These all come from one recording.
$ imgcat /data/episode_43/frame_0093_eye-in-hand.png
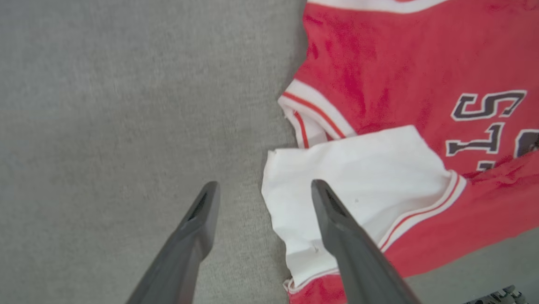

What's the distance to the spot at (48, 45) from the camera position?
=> The spot at (48, 45) sits about 15.5 cm away.
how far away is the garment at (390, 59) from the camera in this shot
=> About 16.8 cm from the camera.
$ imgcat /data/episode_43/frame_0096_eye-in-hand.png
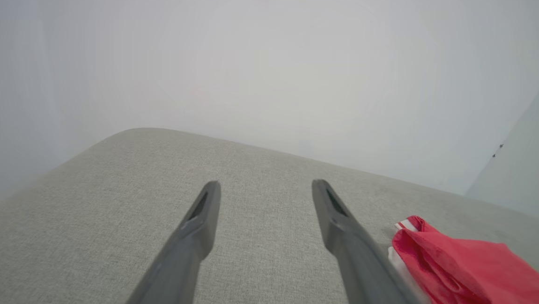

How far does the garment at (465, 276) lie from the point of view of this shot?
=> Approximately 19.0 cm.
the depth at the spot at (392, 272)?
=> Approximately 6.1 cm.
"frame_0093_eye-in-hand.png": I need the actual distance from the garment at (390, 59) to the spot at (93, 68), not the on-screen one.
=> I get 21.4 cm.
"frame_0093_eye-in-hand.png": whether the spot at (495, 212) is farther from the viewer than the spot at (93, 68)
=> Yes.
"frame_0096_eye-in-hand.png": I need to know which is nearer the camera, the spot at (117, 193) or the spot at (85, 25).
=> The nearer one is the spot at (117, 193).
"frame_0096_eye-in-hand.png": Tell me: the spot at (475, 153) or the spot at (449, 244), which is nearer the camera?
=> The spot at (449, 244), I think.
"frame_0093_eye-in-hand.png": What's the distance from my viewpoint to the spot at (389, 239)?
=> Estimated at 17.1 cm.
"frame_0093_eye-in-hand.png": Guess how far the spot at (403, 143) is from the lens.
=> 16.5 cm, roughly.
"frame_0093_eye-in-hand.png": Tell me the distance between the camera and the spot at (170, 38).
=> Approximately 16.0 cm.
